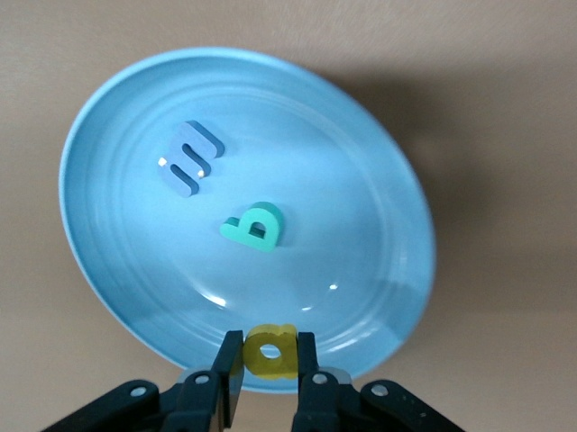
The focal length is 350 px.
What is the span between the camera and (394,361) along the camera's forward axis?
220 millimetres

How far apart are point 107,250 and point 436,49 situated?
200 mm

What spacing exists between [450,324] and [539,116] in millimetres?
118

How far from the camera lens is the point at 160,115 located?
16.7cm

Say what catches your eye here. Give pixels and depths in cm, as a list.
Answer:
- blue plate (136, 270): 21.3 cm

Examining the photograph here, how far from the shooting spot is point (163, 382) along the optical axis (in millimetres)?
277

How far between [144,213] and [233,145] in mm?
68

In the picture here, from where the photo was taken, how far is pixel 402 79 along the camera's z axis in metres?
0.151

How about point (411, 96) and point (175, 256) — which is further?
point (175, 256)

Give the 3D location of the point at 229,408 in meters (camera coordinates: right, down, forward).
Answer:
(-0.023, 0.069, 0.127)

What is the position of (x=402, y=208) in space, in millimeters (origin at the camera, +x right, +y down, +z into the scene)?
(50, -5, 156)

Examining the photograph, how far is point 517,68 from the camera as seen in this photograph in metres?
0.141

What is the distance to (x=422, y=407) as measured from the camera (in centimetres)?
10.1

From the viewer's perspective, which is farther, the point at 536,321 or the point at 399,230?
the point at 536,321

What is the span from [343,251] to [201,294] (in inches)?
3.75

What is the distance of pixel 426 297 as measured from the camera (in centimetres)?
16.7

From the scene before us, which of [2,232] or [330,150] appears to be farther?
[2,232]

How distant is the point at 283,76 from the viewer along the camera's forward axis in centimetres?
13.9
